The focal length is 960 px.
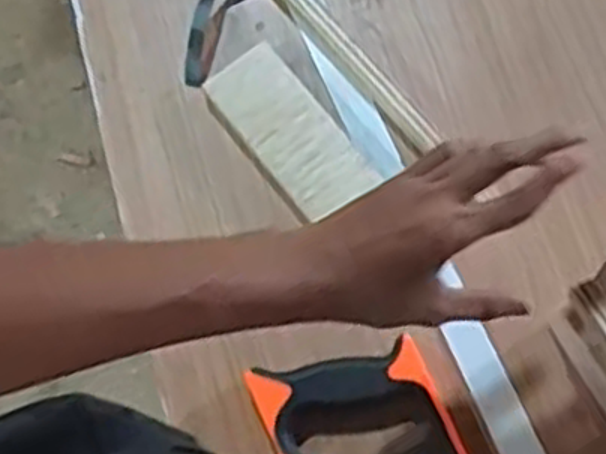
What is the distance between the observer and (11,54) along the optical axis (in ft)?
5.193

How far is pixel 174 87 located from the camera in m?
0.738

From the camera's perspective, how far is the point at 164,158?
2.414 ft

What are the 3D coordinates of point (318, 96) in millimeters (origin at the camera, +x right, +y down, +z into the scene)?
(12, -97, 714)

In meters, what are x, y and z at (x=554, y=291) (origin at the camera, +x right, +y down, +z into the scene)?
(0.176, 0.046, 0.663)

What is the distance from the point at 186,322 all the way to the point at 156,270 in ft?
0.097

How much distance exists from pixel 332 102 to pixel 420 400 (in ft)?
0.746

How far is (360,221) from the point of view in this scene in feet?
1.726

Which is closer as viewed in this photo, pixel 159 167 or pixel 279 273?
pixel 279 273

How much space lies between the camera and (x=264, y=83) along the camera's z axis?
723mm

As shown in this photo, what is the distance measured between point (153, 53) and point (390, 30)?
18.1 cm

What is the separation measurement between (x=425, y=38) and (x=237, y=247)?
0.301 metres

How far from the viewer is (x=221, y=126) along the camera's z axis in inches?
28.81

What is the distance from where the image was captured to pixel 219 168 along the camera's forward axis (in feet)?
2.400

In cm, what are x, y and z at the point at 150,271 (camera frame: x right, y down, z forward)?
(-7.1, 2.1, 47.2)

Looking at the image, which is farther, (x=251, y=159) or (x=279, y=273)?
(x=251, y=159)

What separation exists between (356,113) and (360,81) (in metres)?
0.030

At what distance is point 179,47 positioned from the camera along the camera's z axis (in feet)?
2.438

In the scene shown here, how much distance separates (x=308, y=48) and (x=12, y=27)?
98.1cm

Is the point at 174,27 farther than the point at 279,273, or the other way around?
the point at 174,27

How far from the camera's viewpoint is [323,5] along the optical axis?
0.750m
